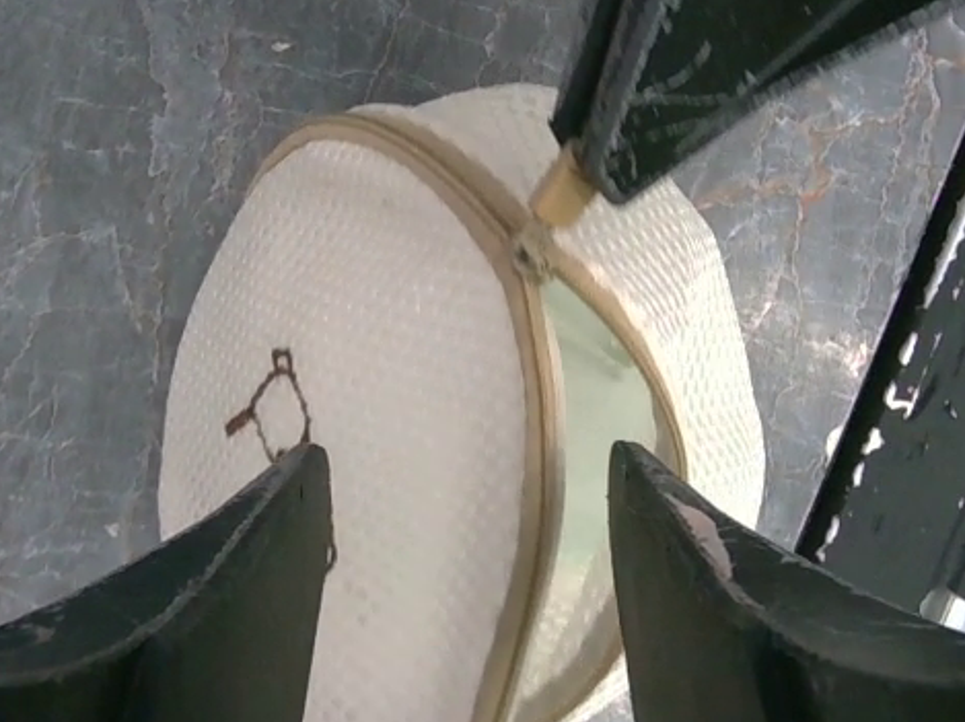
[request] How far must you still advance to be level with the round laundry bag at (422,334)?
A) 5.8 cm B) 2.8 cm C) 24.1 cm D) 11.8 cm
[reply] B
[request] How far to the left or right of where the gripper is pointing is the round laundry bag, in cm?
[reply] Left: 0.8 cm.
